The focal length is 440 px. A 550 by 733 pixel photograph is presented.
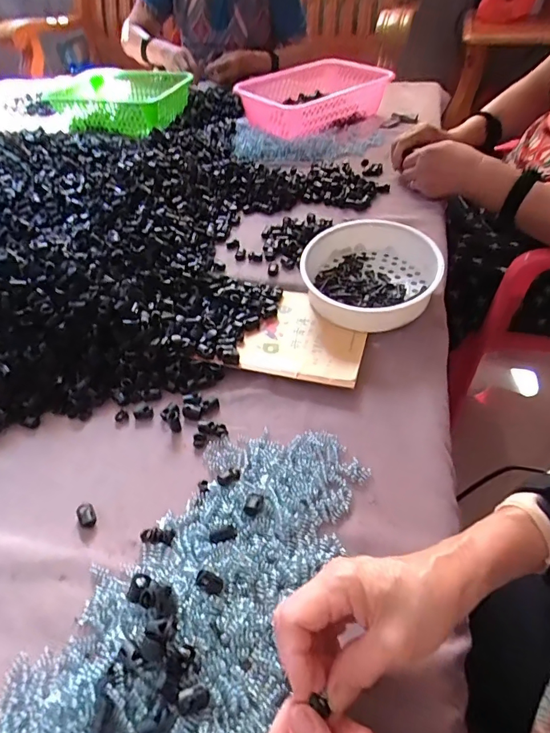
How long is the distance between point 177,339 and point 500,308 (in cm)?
57.4

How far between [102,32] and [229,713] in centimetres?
289.1

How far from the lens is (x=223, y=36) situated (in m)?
1.264

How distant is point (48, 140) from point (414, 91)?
920mm

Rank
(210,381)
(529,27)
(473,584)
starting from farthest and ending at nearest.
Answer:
(529,27) > (210,381) > (473,584)

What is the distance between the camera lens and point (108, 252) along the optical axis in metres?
0.556

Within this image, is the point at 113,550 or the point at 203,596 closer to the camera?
the point at 203,596

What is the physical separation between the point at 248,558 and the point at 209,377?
0.205 meters

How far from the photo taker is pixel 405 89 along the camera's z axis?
117.9 cm

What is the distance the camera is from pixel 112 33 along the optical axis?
224.8 centimetres

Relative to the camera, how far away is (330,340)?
0.514 m

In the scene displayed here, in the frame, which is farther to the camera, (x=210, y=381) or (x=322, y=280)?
(x=322, y=280)

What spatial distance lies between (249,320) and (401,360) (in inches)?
7.24

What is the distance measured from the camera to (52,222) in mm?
621

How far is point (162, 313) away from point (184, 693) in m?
0.371

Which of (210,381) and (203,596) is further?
(210,381)

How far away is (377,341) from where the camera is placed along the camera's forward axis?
1.699 ft

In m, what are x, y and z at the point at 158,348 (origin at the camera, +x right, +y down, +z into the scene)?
(-0.129, -0.020, 0.493)

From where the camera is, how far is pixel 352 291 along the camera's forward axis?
54.9cm

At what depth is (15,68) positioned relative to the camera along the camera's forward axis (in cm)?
196.5

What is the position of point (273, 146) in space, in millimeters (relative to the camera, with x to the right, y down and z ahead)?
(-4, -414, 832)

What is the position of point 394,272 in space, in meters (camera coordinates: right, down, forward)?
(0.156, -0.123, 0.577)

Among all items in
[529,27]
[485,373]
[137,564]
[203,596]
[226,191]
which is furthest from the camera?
[529,27]
